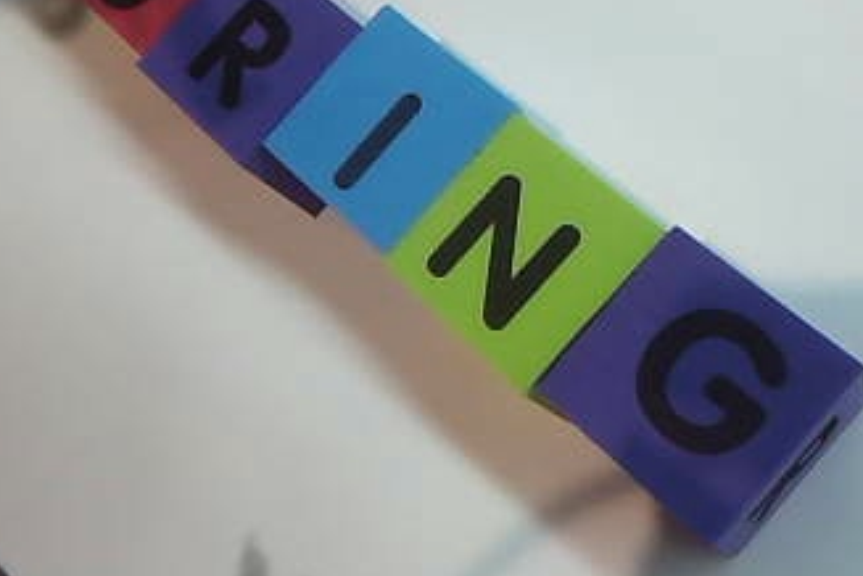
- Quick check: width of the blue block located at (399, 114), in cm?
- It's about 4.9 cm across.
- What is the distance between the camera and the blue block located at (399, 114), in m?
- Estimated at 0.309 m.
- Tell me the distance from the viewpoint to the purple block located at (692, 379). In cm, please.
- Depth: 26.2 cm.
